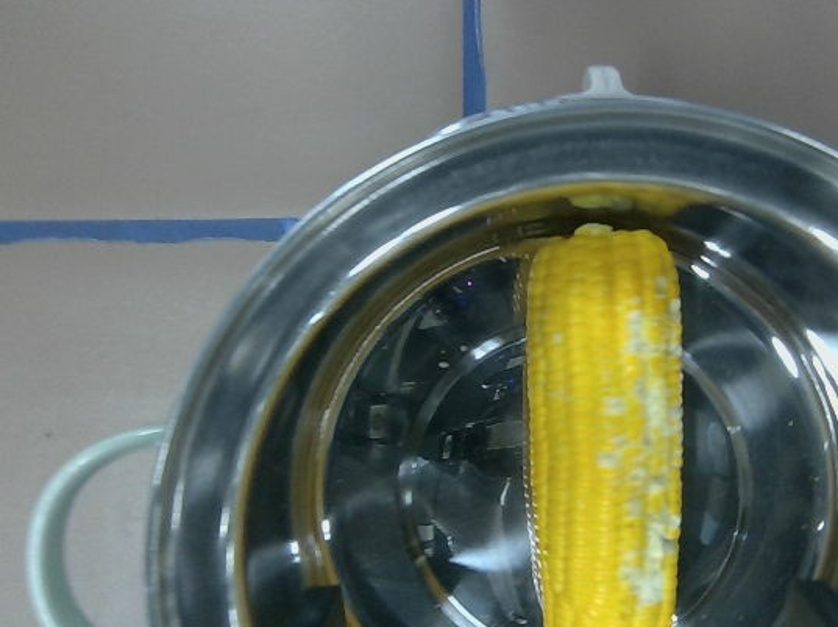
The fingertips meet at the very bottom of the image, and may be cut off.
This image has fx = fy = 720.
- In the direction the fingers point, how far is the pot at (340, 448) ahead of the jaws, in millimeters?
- 84 mm
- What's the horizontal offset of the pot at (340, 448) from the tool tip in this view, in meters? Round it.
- Left 0.07 m
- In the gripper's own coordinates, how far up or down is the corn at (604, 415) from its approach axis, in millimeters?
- Up 30 mm
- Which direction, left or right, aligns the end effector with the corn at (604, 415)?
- Right
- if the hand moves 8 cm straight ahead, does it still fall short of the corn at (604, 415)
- No
